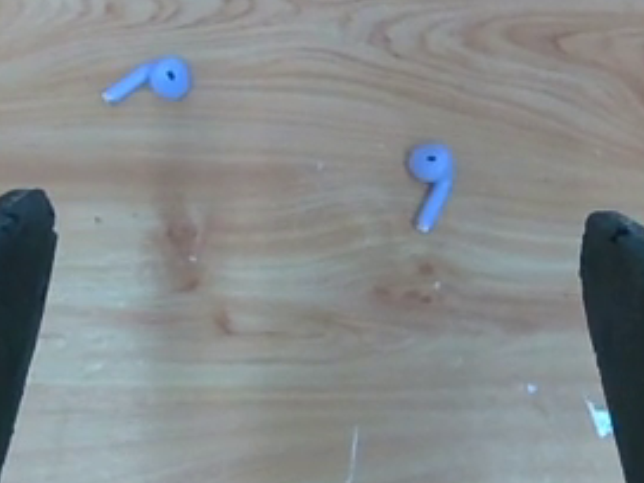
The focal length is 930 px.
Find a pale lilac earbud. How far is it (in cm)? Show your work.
Pixel: (429, 162)
Edges: (430, 143), (430, 230)
Size in the image = 230 - 143 = 87 px
Physical size: about 3.3 cm
Depth = focal length * physical size / size in the image = 930 * 3.3 / 87 = 35.3 cm
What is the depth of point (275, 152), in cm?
35.7
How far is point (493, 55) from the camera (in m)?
0.38
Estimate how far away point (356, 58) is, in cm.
37.0
